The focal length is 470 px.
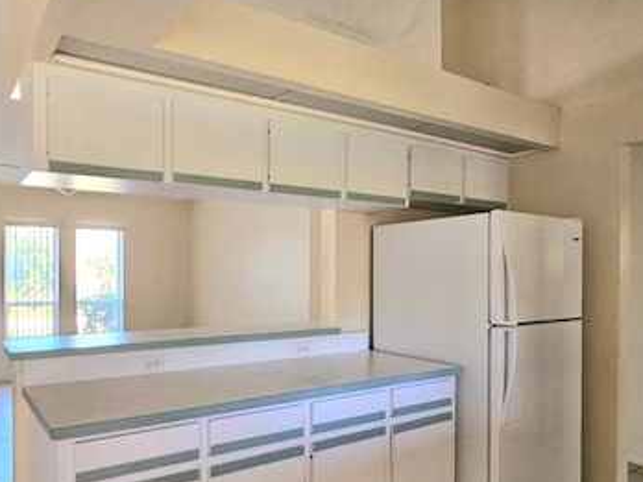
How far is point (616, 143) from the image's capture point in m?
3.24

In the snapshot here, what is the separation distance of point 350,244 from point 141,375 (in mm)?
1556

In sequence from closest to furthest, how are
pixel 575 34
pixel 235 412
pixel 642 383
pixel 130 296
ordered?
pixel 235 412 → pixel 575 34 → pixel 642 383 → pixel 130 296

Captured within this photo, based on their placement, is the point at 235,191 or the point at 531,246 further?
the point at 531,246

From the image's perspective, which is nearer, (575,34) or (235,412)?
(235,412)

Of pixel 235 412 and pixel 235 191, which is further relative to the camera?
pixel 235 191

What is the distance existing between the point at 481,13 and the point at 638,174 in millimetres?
1623

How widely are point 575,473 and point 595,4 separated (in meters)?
2.72

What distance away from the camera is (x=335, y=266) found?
3.00 metres

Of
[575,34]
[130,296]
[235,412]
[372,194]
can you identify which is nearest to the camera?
[235,412]

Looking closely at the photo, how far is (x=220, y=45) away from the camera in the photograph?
1863 mm

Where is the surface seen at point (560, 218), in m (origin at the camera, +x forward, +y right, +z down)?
(3.15, 1.33, -0.11)

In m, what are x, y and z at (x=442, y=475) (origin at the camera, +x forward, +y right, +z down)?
(2.57, 0.58, 1.23)

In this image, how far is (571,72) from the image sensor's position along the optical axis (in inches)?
132

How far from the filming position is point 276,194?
241 centimetres

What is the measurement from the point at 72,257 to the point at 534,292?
5255 mm

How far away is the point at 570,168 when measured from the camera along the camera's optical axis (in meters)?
3.40

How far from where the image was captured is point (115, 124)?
1.83 m

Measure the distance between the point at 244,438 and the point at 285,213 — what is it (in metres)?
3.06

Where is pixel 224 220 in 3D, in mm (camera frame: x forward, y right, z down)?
(5891, -1291, -249)

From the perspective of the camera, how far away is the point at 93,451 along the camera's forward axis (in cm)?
137

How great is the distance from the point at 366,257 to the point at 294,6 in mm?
1848

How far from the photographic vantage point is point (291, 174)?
7.92ft
